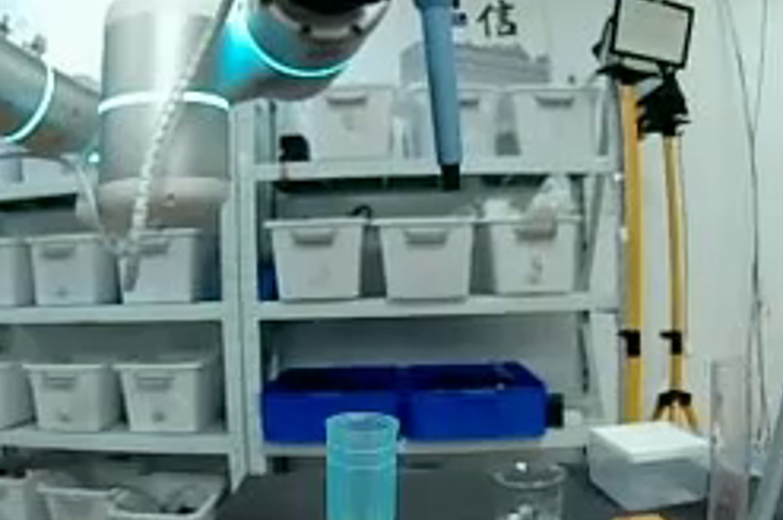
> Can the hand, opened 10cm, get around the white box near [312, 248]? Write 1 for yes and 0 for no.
0
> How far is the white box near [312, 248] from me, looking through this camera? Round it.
193cm
